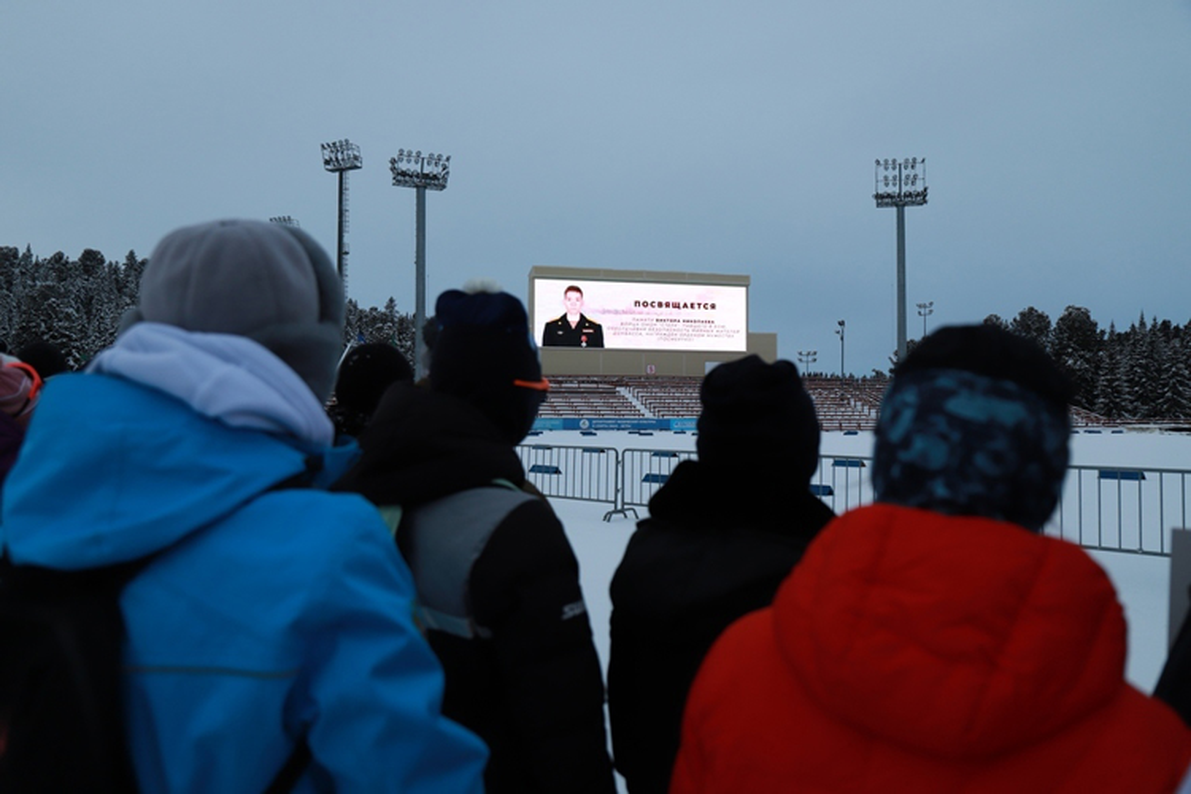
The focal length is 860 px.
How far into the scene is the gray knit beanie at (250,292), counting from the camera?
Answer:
About 0.960m.
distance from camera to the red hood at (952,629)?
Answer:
About 0.929m.
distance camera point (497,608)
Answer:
About 0.987m.
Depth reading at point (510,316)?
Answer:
About 1.027m.
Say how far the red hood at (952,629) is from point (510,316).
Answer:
About 0.608m.
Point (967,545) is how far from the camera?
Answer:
About 0.933m.
